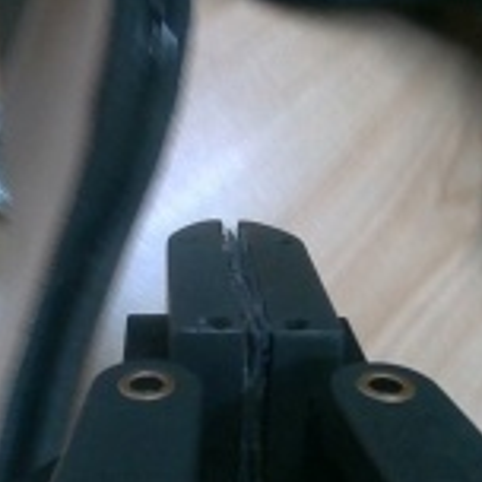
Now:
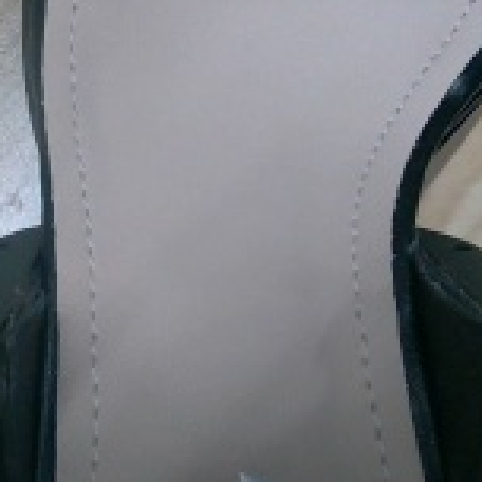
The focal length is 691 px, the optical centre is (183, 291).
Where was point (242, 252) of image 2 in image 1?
hidden
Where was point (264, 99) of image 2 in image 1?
hidden
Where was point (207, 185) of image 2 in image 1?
hidden
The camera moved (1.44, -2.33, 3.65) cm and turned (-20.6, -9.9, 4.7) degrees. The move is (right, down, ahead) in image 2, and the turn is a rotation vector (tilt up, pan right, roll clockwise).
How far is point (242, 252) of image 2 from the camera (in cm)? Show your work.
In image 1: hidden, so can't triangulate
Depth by eye ≈ 9.8 cm
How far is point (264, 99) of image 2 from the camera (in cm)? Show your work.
In image 1: hidden, so can't triangulate
Depth by eye ≈ 10.3 cm
